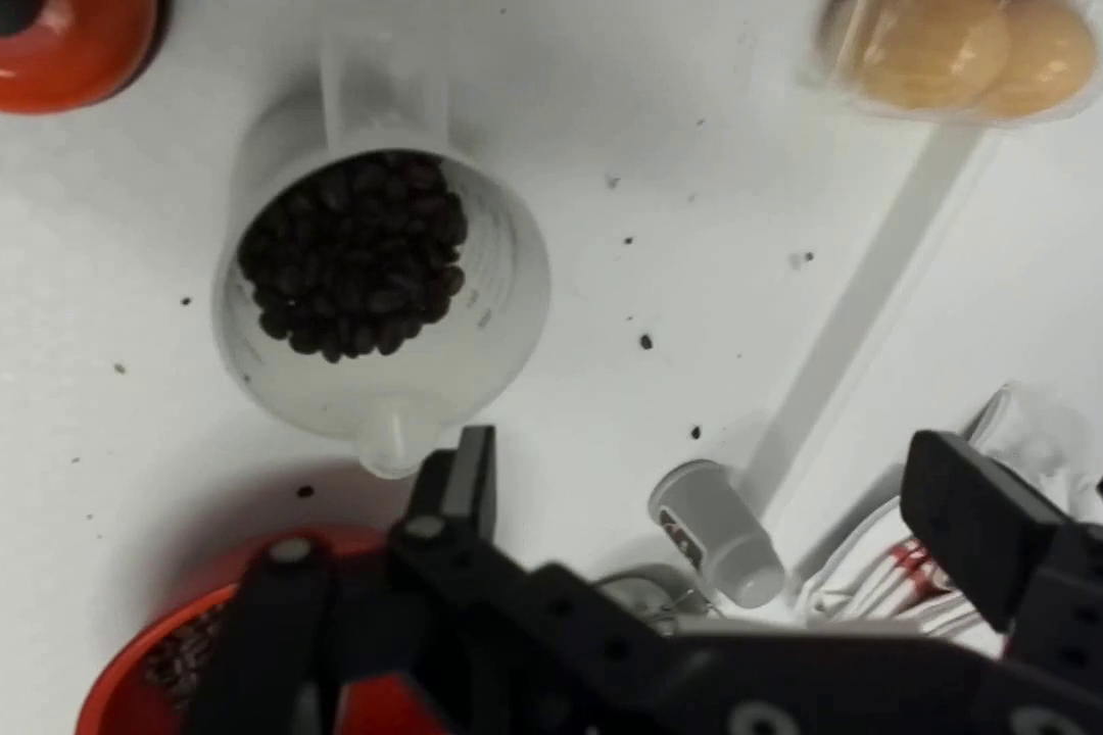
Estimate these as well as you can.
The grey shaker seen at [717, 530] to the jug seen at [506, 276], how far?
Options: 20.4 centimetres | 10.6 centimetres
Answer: 20.4 centimetres
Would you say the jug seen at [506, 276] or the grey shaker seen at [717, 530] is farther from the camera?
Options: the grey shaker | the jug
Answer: the grey shaker
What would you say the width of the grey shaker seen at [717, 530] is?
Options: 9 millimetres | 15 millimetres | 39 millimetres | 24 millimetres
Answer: 39 millimetres
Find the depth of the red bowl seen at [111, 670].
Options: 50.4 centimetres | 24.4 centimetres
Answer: 24.4 centimetres
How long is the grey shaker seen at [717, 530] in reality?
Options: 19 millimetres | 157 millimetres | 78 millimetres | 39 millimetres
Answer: 78 millimetres
